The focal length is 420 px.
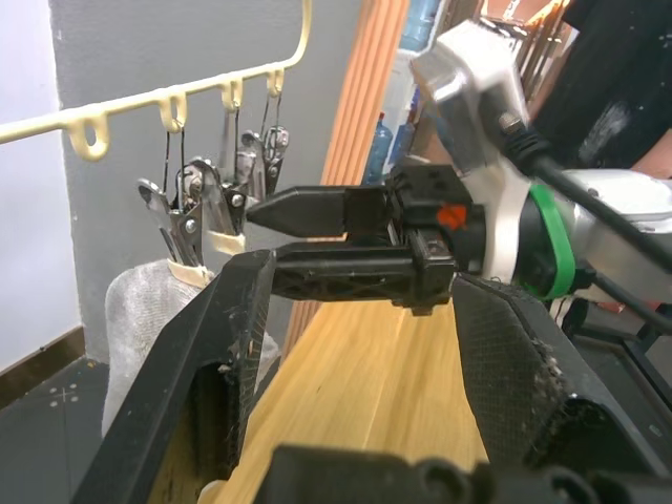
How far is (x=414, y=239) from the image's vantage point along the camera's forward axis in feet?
0.518

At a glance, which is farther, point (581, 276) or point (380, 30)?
point (380, 30)

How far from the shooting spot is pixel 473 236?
0.165m

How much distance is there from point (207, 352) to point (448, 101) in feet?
0.367

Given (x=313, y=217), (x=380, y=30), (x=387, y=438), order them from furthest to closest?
(x=380, y=30)
(x=387, y=438)
(x=313, y=217)

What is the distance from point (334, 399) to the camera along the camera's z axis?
396 mm

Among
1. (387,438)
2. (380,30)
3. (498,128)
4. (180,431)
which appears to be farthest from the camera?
(380,30)

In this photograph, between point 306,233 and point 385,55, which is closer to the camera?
point 306,233

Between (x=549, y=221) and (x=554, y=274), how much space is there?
22 mm

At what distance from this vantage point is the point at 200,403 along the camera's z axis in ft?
0.201

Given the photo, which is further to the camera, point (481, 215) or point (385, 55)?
point (385, 55)

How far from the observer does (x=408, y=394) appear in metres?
0.411

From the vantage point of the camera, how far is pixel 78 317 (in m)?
1.061

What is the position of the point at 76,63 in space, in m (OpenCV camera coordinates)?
(-0.474, -0.341, 0.740)

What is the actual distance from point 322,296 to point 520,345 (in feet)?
0.299

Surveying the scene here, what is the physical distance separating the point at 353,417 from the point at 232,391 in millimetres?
346

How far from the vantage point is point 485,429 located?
0.081 m

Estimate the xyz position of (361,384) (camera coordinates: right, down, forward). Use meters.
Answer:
(0.026, 0.135, 0.415)

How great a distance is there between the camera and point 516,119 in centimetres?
12.9

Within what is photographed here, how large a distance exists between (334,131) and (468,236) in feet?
1.737

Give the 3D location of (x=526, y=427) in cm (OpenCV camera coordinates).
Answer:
(3.1, 2.9, 6.7)

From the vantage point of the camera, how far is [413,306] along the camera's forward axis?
0.160m

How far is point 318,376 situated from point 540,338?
0.368m
